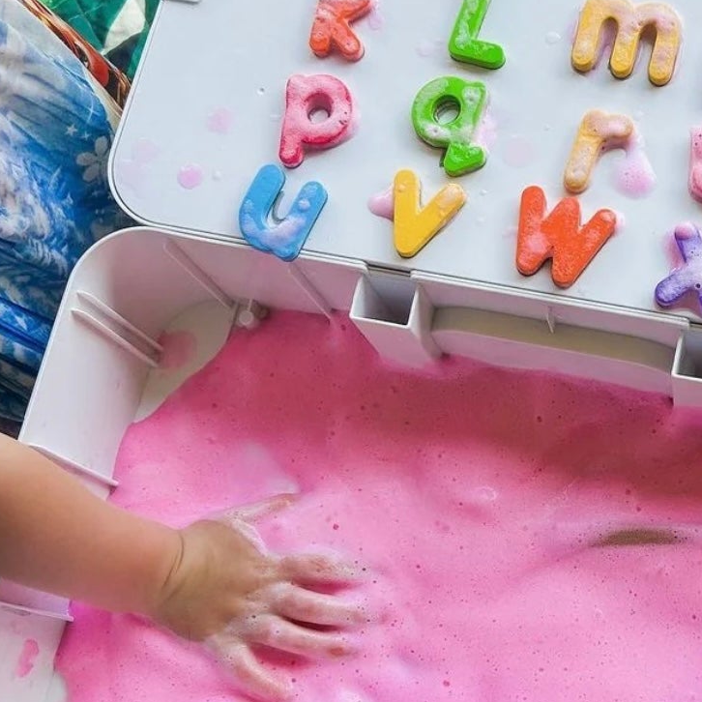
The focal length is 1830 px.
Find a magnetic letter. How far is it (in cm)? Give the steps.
Pixel: (627, 37)
Edges: (575, 30), (680, 44)
Size in pixels = sqrt((680 - 575)^2 + (44 - 30)^2) = 106 px
True size: about 4.8 cm
Distance from the camera = focal length * true size / size in pixels = 1830 * 4.8 / 106 = 82.9 cm
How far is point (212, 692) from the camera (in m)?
0.858
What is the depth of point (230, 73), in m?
0.854
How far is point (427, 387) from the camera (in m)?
0.889
